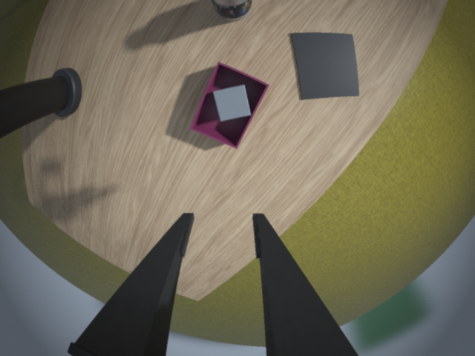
the tile at x=326, y=64 horizontal offset from tool tip:
Right by 132 millimetres.
the cube at x=231, y=102 horizontal offset from tool tip:
Right by 4 millimetres.
the point at x=204, y=156 horizontal offset from tool tip:
Left by 40 millimetres.
the tray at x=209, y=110 horizontal offset from tool tip:
Left by 28 millimetres.
the point at x=349, y=0 horizontal offset from tool tip:
Right by 174 millimetres.
